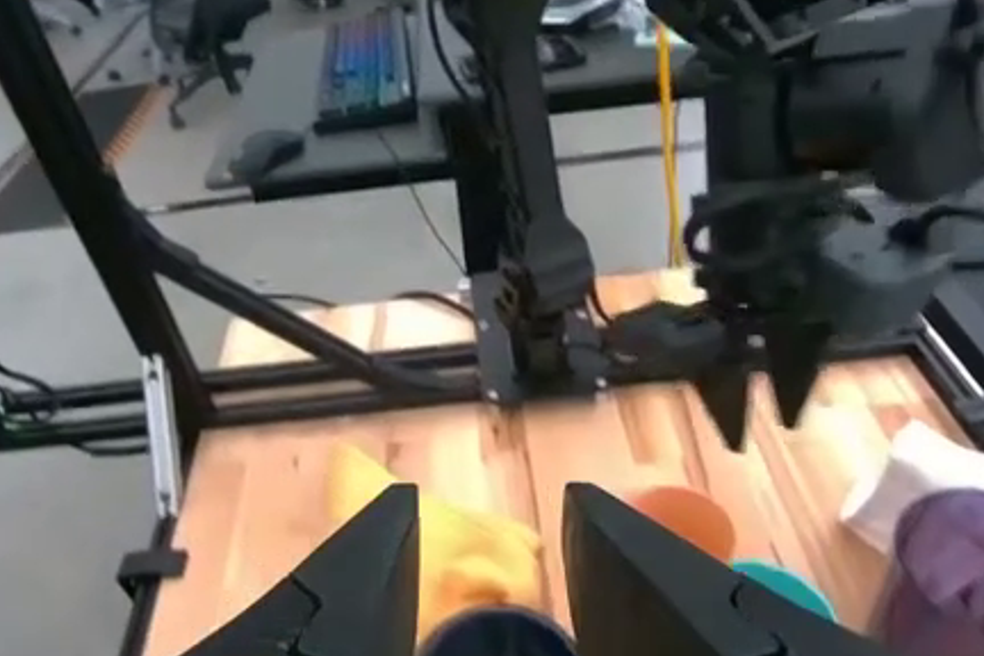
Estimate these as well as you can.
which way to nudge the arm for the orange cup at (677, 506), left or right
That's right.
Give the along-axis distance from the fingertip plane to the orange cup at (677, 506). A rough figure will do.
Estimated 0.34 meters.
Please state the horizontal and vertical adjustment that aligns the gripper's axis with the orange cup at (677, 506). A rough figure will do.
Move 0.16 meters right and 0.20 meters down.
